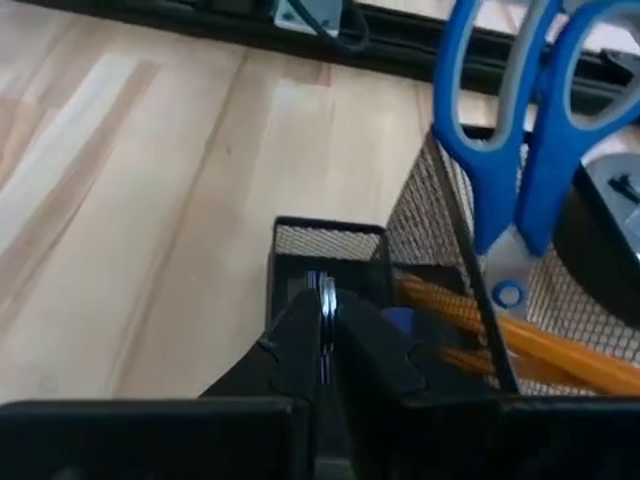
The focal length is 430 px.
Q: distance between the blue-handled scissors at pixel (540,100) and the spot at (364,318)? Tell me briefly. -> About 10.9 cm, straight-line.
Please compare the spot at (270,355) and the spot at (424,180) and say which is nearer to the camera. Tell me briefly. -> The spot at (270,355), it seems.
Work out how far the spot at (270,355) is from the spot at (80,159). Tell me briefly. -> Roughly 22.9 cm in a straight line.
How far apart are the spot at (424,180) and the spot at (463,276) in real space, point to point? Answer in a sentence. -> The distance is about 4.7 cm.
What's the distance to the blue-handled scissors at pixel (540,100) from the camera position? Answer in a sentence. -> That's 14.9 cm.
